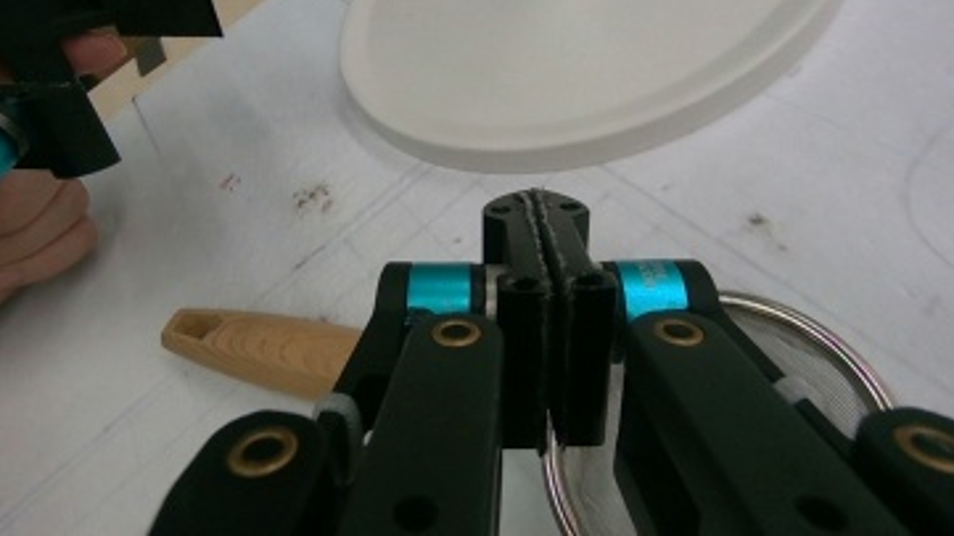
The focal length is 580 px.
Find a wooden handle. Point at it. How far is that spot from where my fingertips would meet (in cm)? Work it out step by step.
Where the fingertips would meet: at (515, 252), depth ≈ 11.2 cm
Wooden handle: at (281, 352), depth ≈ 16.5 cm
Forward = object depth - fingertip depth = 16.5 - 11.2 = 5.3 cm
Right of the fingertips ≈ -6.3 cm
Down from the fingertips ≈ 3.2 cm
Total distance = √(forward² + right² + down²) = √(5.3² + (-6.3)² + 3.2²) = 8.8 cm
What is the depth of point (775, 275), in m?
0.15
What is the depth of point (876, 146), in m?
0.15
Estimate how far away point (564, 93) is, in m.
0.20
